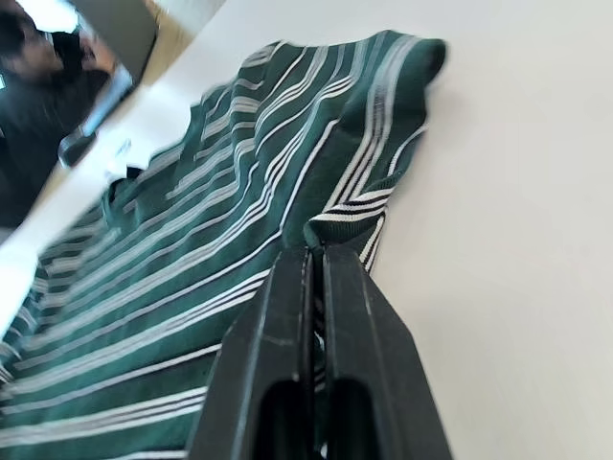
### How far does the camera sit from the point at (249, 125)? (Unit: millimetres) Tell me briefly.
The depth of the point at (249, 125) is 208 millimetres.

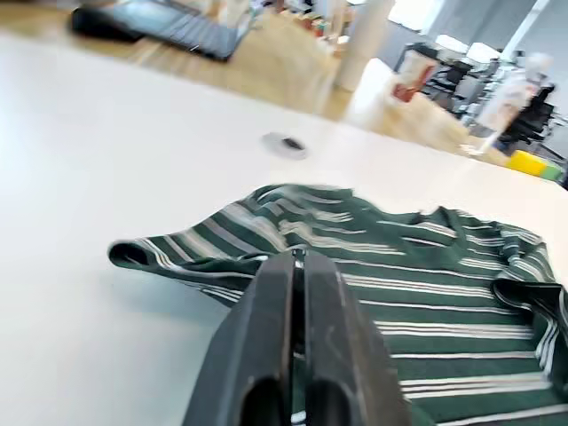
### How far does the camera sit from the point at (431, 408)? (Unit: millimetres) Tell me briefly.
The depth of the point at (431, 408) is 130 millimetres.

